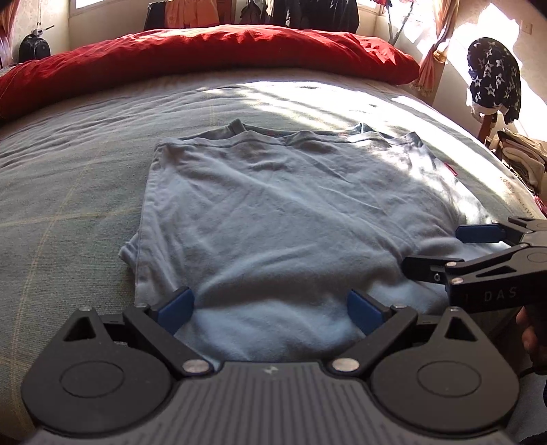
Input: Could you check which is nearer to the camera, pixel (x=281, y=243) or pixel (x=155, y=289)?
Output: pixel (x=155, y=289)
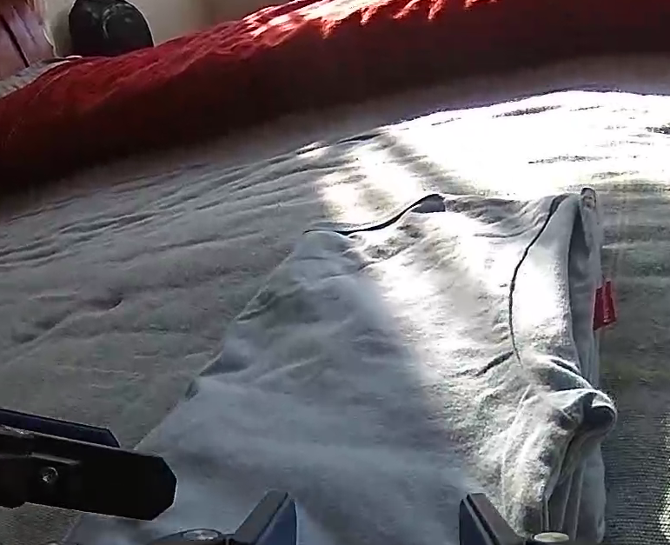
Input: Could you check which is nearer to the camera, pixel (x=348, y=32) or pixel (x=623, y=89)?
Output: pixel (x=623, y=89)
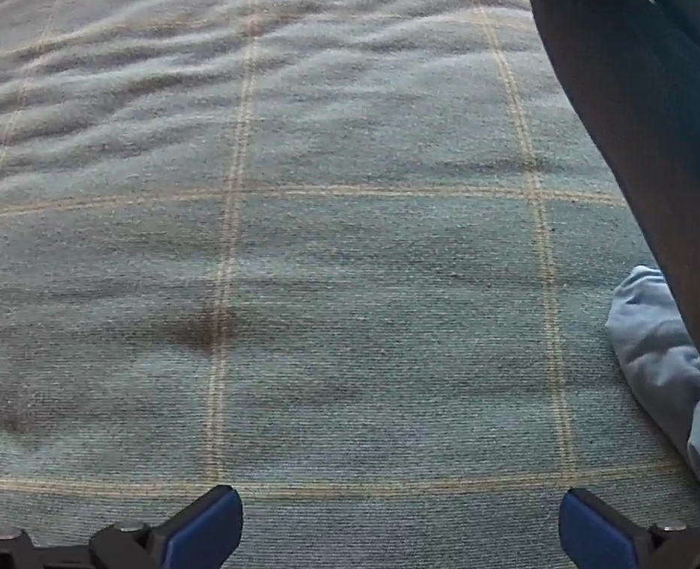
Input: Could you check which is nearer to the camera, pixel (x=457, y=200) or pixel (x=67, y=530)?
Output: pixel (x=67, y=530)
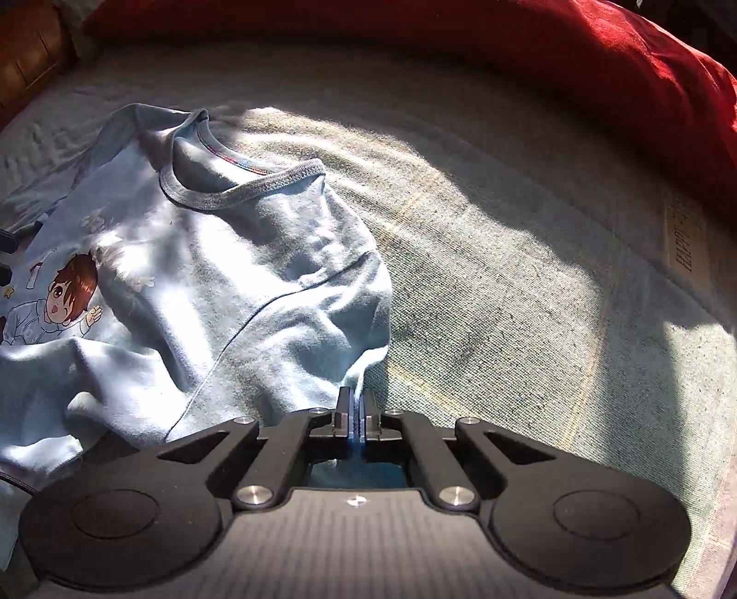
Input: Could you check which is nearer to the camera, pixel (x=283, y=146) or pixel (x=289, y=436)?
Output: pixel (x=289, y=436)
